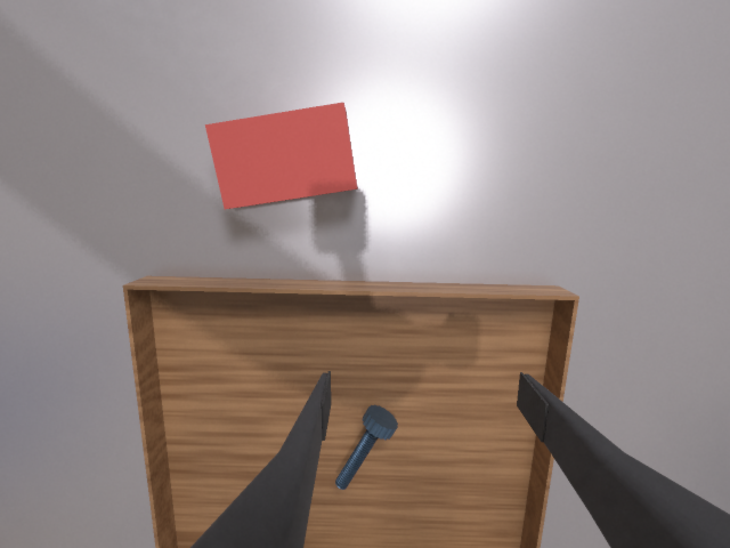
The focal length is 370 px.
- Estimate the distance from the camera to pixel (45, 222). A rough figure will do. Don't use digits.
- ten inches
- Estimate the distance from the camera to the tray seen at (376, 353). A rough figure will do. Don't use digits.
- ten inches
- Estimate the distance from the camera to the block seen at (283, 155). A rough figure will do. Don't use digits.
- eight inches
- Estimate the distance from the camera to the bolt seen at (376, 427). A rough figure will do. Don't use digits.
- ten inches
- Estimate the distance from the camera to pixel (414, 361). A rough figure will do. Don't use digits.
- ten inches
- Estimate the distance from the camera to pixel (61, 192). A rough figure will do. Don't use digits.
- nine inches
- How far off is pixel (457, 372) from whoever took this picture? A rough figure will do. Don't use digits.
- ten inches
